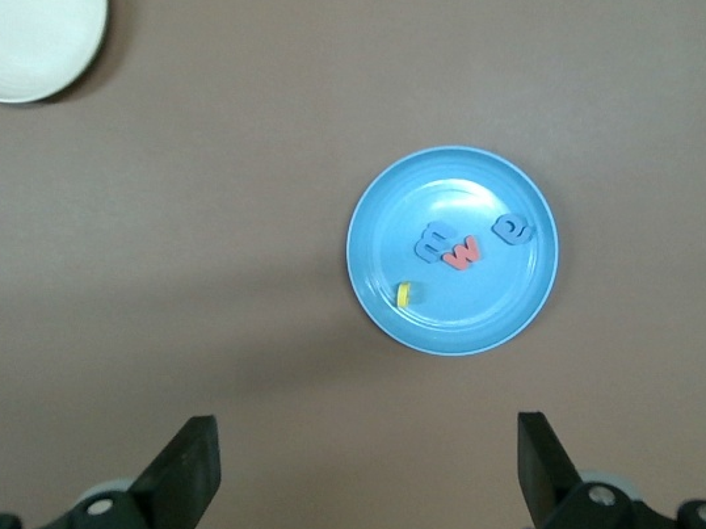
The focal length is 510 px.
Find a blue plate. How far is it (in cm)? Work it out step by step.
Pixel: (454, 234)
Edges: (347, 251), (558, 251)
Span in the image = 558 - 347 = 211 px
Actual span ≈ 19.8 cm
Depth = focal length · actual span / span in the image = 510 · 19.8 / 211 = 47.9 cm
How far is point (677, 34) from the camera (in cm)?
47.1
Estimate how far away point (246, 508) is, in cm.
53.7
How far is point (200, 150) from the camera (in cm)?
50.8
